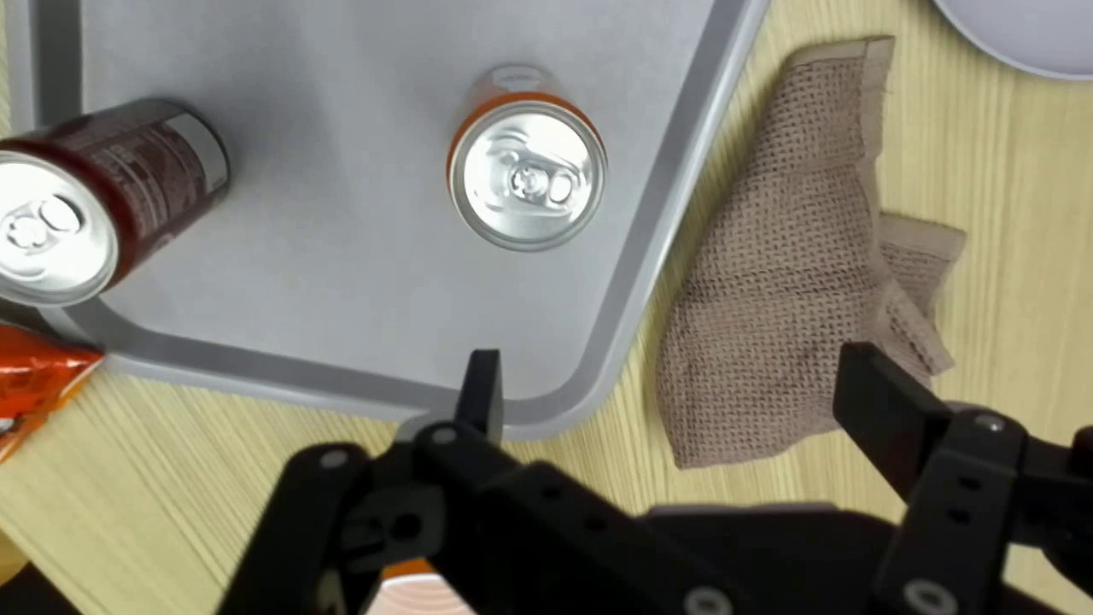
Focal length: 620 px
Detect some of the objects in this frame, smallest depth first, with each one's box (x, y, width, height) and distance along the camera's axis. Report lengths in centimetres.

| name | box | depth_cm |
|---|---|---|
| soda can | [0, 100, 230, 208] | 20.2 |
| soda can | [447, 66, 160, 185] | 21.2 |
| orange snack bag | [0, 325, 102, 138] | 29.7 |
| brown cloth | [658, 38, 306, 430] | 30.9 |
| gray tray | [7, 0, 762, 438] | 33.1 |

